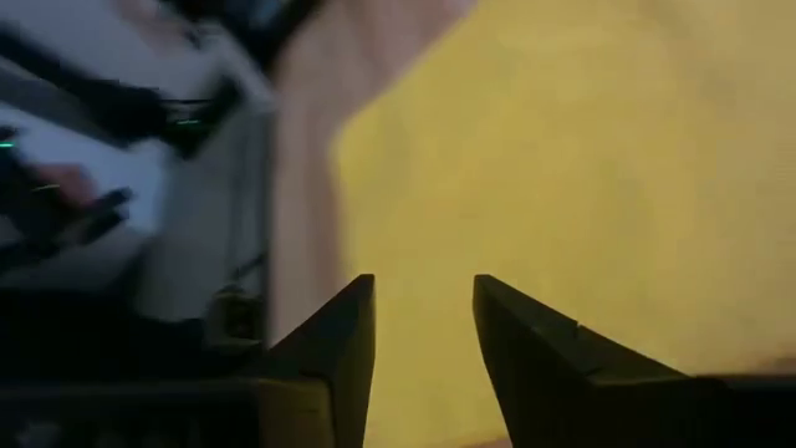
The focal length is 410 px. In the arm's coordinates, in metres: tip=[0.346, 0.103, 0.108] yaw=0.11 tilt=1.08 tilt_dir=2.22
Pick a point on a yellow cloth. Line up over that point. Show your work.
Yellow cloth: pixel (567, 162)
Spot straight below the gripper: (597, 353)
Error right in the picture ~ 0.008 m, after correcting for the viewing angle (in raw pixels, the point is left of the landing spot)
Error up in the picture ~ 0.101 m
Picture right, in the arm's axes = (cos(yaw), sin(yaw)) = (cos(0.11), sin(0.11)) = (0.994, 0.110)
Picture up, in the arm's axes = (-sin(yaw), cos(yaw)) = (-0.110, 0.994)
Move = error right * picture right + error up * picture up = 0.008 * (0.994, 0.110) + 0.101 * (-0.110, 0.994) = (-0.003, 0.101) m
Goal = tip + move = (0.346, 0.103) + (-0.003, 0.101) = (0.343, 0.204) m
Distance to move = sqrt((-0.003)**2 + 0.101**2) = 0.101 m
Lined up before the move (within 0.02 m)? 0.101 >= 0.02, so no
